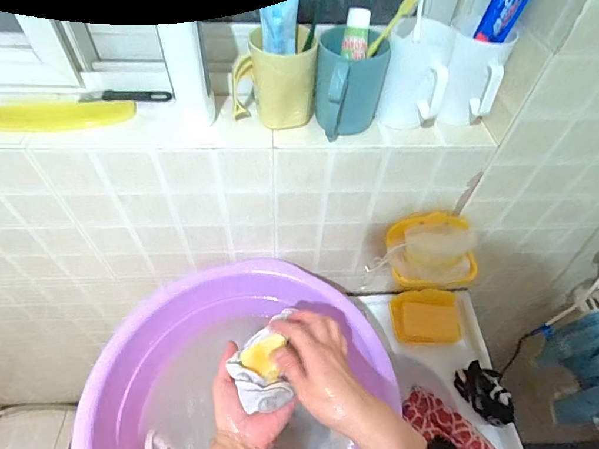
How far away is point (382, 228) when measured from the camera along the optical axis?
599mm

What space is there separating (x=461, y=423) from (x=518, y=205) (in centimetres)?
39.5

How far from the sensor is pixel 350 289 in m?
0.739

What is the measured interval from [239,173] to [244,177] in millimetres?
10

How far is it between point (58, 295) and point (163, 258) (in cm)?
25.5

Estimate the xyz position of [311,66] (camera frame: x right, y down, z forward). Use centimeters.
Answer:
(1.4, -18.7, 42.5)

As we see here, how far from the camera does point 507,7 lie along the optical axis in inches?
16.95

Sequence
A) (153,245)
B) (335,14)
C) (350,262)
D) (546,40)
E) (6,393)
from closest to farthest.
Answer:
(546,40) < (335,14) < (153,245) < (350,262) < (6,393)

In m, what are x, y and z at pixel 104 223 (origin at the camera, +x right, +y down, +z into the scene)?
(-0.296, -0.002, 0.549)

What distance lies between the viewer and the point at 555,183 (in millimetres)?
541

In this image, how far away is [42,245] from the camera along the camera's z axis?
1.920 ft

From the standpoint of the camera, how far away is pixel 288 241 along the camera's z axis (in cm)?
61.3

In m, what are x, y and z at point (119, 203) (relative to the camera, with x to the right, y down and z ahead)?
(-0.258, -0.030, 0.519)

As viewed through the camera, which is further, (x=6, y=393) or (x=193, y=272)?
(x=6, y=393)

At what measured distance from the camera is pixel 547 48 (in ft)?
1.287

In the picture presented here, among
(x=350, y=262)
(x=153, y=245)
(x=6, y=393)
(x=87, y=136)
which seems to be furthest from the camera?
(x=6, y=393)

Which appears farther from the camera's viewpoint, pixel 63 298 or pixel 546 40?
pixel 63 298

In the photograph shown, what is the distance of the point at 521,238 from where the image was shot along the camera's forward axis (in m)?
0.653

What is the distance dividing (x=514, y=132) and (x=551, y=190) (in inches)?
6.34

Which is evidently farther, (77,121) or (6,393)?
(6,393)

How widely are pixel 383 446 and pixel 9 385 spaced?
1289 mm

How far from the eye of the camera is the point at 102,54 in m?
0.532

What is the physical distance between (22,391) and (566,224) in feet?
5.013
